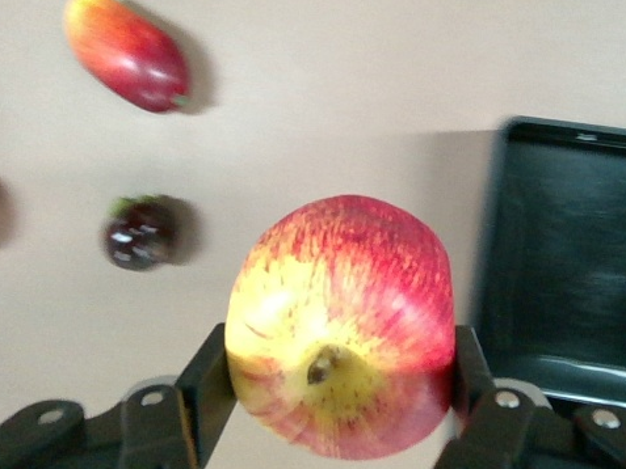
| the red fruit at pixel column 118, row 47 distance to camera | 390 mm |
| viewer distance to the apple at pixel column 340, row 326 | 129 mm |
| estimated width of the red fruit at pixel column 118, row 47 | 59 mm |
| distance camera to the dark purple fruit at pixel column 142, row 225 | 414 mm |
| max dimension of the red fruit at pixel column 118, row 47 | 117 mm |
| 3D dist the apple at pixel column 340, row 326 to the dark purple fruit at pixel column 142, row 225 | 338 mm |
